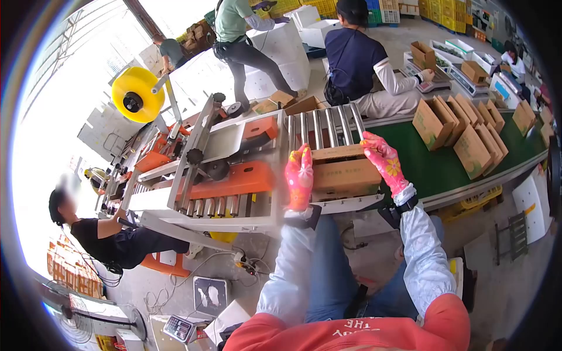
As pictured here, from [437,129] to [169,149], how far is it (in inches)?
44.15

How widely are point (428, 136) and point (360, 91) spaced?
50.6cm

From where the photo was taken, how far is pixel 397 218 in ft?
1.208

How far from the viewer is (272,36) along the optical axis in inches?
45.92

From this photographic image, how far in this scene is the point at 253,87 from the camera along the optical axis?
5.690 feet

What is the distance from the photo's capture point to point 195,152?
1.674 ft

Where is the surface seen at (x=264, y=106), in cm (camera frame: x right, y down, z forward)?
(-16.9, -52.1, 125.4)

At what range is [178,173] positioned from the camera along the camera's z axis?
1.565 ft

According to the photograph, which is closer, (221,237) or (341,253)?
(341,253)

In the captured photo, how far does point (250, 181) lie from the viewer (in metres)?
0.585

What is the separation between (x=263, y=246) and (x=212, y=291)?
1.573ft

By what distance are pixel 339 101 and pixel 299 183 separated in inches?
32.75

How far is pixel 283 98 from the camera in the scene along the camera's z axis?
119.9 centimetres

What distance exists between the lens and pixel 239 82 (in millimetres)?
1457

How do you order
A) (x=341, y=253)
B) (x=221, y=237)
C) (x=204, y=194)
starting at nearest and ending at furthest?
1. (x=341, y=253)
2. (x=204, y=194)
3. (x=221, y=237)

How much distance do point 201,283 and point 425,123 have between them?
5.271ft

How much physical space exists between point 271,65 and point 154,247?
164.0 centimetres

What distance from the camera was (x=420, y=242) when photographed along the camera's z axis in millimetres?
311

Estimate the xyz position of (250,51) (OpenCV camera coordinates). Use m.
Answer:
(-0.294, -1.004, 1.161)

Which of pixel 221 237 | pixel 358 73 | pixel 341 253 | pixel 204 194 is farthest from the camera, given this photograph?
pixel 221 237

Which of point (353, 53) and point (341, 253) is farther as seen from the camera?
point (353, 53)

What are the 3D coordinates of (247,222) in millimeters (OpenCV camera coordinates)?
(-133, 150, 573)
